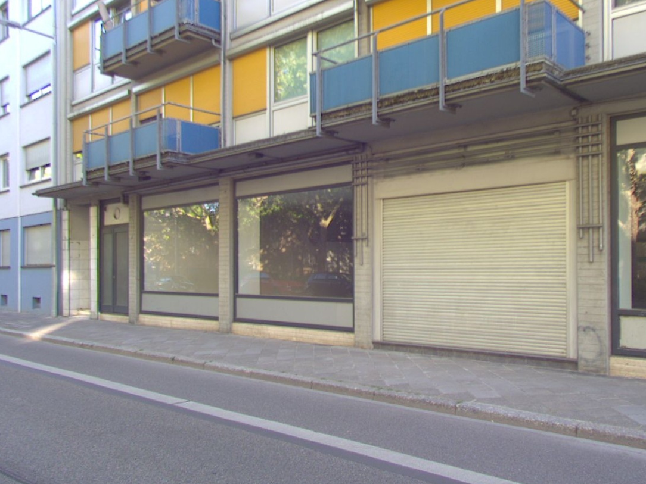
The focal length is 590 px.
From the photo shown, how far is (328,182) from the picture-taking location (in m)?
11.3

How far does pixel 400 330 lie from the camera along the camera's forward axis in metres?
10.0

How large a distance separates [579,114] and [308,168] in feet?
17.4

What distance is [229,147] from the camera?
1331 centimetres

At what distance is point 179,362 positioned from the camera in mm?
10208

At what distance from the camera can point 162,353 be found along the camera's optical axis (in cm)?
1109

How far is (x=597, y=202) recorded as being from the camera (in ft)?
25.4

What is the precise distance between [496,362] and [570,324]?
4.06 ft

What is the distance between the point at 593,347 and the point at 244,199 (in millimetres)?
7817

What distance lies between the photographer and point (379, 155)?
1043 cm

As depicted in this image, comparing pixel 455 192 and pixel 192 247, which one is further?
pixel 192 247

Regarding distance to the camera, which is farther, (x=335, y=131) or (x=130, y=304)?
(x=130, y=304)

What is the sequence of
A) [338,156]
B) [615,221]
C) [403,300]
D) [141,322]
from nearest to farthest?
[615,221] < [403,300] < [338,156] < [141,322]

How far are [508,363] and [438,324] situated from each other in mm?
1309

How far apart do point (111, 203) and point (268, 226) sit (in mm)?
4787

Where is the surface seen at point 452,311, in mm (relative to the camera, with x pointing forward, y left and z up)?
(9342, -2060, -1071)

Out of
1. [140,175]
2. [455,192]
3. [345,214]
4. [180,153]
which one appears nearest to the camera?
[455,192]

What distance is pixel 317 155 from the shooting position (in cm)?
1121

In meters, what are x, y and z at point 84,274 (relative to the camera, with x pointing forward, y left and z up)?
(19.00, 7.50, -1.00)

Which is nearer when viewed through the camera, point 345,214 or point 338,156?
point 338,156

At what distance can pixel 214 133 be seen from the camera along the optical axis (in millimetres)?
13293

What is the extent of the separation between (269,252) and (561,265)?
12.2 meters

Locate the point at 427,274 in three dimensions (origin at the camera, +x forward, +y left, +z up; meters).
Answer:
(9.65, -1.71, -0.52)
